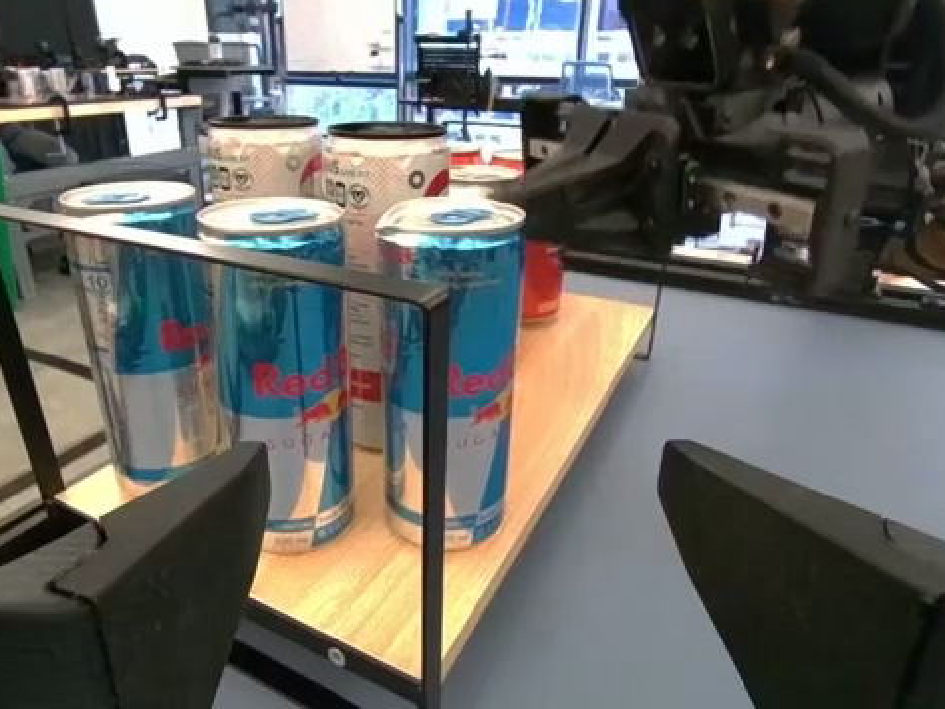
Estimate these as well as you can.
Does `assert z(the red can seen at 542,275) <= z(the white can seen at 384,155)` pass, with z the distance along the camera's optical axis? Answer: no
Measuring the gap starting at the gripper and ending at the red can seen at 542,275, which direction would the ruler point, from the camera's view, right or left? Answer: right
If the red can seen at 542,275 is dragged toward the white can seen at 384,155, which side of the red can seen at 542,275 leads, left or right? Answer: left
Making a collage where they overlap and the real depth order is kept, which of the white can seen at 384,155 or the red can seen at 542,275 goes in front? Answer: the white can
